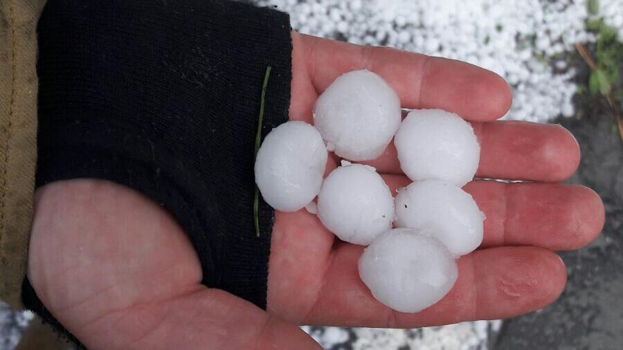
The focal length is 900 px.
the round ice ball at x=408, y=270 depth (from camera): 9.9 inches.
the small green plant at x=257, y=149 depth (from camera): 10.7 inches.
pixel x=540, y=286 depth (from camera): 10.4 inches.
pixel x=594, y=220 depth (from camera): 10.8 inches.
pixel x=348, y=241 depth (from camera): 10.7 inches.
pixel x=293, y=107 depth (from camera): 11.2 inches.
